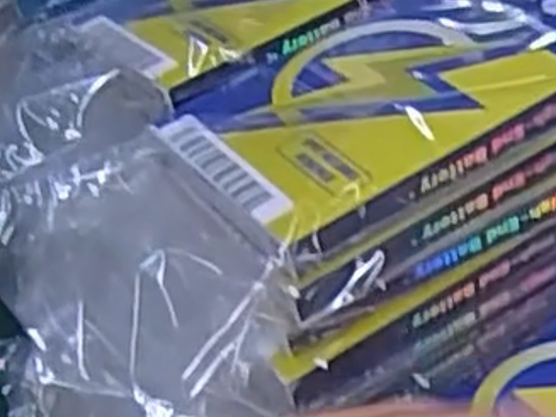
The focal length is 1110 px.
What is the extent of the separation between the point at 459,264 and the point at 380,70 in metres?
0.061

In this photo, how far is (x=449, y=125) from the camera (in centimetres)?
29.0

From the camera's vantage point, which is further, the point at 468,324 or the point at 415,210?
the point at 468,324

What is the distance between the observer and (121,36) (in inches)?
14.30

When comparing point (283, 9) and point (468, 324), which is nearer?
point (468, 324)

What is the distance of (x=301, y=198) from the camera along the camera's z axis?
0.920 ft

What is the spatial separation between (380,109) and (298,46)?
5.0cm

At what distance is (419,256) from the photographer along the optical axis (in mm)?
293

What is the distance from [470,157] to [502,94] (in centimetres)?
2.0

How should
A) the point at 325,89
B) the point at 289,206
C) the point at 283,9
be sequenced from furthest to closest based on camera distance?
1. the point at 283,9
2. the point at 325,89
3. the point at 289,206

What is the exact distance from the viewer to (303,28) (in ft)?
1.129

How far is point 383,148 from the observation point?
0.286 metres

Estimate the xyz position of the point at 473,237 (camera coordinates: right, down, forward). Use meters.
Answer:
(0.054, 0.008, 0.302)

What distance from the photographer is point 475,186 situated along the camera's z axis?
0.293 meters

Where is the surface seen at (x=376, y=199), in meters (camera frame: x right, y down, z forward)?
(0.025, -0.002, 0.276)

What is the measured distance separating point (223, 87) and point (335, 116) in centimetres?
4.3

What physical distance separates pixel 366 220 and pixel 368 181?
0.010 m

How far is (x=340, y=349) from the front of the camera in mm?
294

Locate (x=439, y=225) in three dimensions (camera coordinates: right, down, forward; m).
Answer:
(0.043, 0.004, 0.292)

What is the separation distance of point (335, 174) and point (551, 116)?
0.206 ft

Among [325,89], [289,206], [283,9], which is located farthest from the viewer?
[283,9]

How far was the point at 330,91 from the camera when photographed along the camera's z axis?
31.4cm
